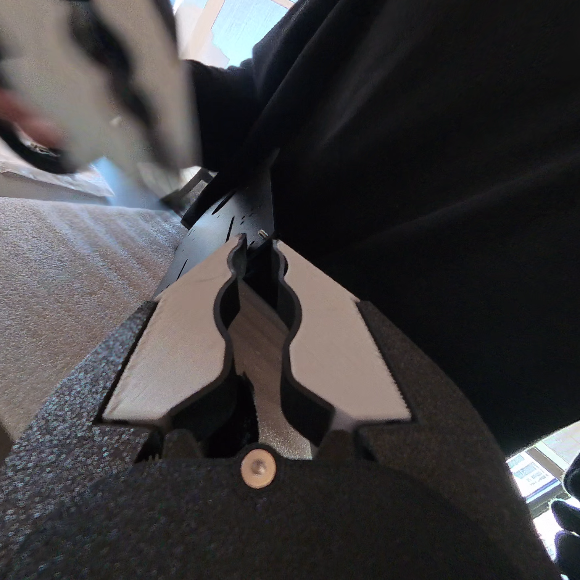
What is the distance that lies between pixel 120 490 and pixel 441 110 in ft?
0.960

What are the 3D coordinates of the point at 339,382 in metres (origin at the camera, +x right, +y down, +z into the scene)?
(0.011, 0.021, 0.073)

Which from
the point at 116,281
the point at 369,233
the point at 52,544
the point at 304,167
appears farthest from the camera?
the point at 304,167

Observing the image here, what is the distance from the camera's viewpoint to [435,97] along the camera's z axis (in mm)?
240

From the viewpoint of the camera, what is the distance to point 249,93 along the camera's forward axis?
34.2 cm

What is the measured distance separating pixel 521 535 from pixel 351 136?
0.291 meters

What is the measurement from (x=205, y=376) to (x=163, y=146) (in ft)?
0.292

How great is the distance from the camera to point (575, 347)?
0.795ft

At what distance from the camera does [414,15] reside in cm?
24.2

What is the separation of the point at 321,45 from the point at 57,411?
0.346 m

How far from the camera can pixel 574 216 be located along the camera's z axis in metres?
0.220

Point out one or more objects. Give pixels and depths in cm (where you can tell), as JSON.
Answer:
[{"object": "grey foam sheet", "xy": [15, 260], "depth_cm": 19.0}, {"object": "black metal plate", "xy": [233, 220]}]

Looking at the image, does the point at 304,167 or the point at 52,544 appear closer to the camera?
the point at 52,544

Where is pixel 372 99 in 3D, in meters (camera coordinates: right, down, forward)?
(0.071, -0.167, 0.265)

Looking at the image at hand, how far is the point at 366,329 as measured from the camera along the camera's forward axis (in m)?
0.088

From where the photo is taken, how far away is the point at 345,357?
0.079 metres

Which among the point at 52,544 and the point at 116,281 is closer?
the point at 52,544

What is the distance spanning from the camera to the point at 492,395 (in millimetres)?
282
